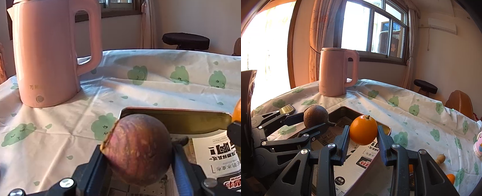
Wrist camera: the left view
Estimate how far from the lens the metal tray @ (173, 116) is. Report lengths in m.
Somewhere near 0.225 metres.
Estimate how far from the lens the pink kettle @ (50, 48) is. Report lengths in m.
Somewhere near 0.296 metres.
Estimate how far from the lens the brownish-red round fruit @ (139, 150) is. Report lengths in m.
Somewhere near 0.096 metres.
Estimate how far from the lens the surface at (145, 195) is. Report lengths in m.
Somewhere near 0.160 metres.
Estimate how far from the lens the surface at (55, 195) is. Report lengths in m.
Somewhere near 0.066 metres.
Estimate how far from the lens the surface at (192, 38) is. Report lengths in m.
Somewhere near 1.943 metres.
